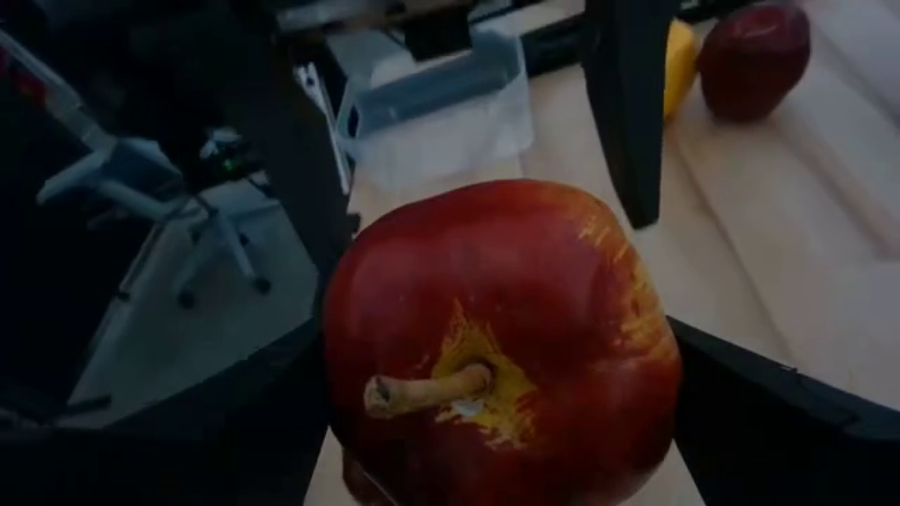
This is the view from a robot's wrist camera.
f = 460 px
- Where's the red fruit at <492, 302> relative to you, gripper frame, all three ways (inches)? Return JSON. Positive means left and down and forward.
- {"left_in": 0, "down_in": -1, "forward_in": -1}
